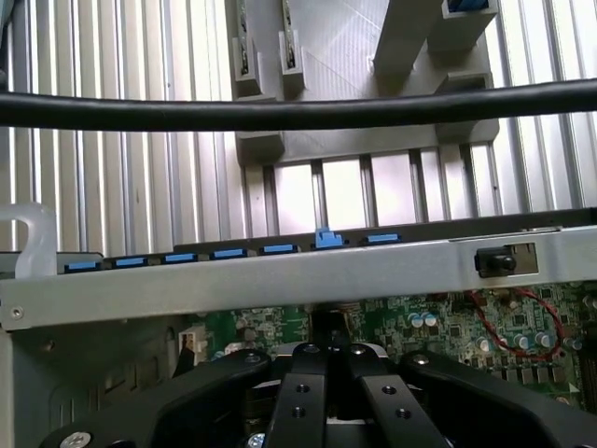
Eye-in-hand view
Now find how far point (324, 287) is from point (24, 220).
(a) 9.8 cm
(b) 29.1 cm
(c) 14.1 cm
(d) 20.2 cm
(c)
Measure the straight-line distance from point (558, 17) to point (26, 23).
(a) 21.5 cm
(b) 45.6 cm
(b)
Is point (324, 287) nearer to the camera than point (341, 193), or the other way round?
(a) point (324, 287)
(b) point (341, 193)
(a)
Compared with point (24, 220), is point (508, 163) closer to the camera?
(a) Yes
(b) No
(b)
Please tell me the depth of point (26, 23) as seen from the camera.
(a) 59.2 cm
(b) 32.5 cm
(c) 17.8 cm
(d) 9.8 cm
(b)
